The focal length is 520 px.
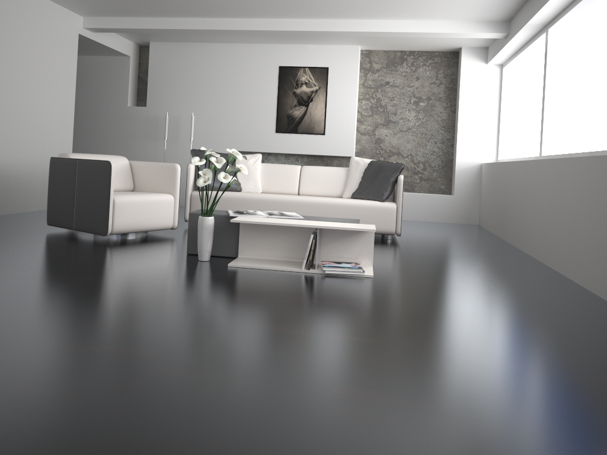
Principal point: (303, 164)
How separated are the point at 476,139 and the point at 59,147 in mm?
5551

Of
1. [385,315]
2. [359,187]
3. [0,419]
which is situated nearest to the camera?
[0,419]

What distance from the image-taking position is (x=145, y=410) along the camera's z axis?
1457 millimetres

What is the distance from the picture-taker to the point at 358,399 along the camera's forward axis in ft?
5.24

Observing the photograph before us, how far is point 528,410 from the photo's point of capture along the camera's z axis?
158 cm

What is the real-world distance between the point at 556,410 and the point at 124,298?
1.94 m

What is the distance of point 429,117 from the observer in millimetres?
7738

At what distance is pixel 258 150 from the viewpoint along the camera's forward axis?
7.85m

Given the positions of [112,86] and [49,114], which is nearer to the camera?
[49,114]

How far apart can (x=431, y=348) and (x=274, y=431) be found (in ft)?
3.07

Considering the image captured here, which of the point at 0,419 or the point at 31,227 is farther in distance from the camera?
the point at 31,227

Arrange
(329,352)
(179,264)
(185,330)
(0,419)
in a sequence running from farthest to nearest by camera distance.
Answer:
1. (179,264)
2. (185,330)
3. (329,352)
4. (0,419)

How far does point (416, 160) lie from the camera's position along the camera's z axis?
7.76 meters

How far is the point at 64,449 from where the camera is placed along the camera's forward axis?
1.24m

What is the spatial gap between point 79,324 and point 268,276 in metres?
1.31

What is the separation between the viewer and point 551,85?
5236mm

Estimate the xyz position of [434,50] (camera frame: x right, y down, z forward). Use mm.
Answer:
(1937, -1686, 7700)

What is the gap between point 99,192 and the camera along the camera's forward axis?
4.24 m

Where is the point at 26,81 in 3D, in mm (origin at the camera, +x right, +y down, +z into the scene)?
(-3114, -938, 5866)

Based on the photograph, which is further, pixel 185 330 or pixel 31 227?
pixel 31 227

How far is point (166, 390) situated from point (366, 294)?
1557mm

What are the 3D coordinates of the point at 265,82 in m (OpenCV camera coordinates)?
(-0.57, -1.25, 7.84)

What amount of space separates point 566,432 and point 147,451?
1.13 meters
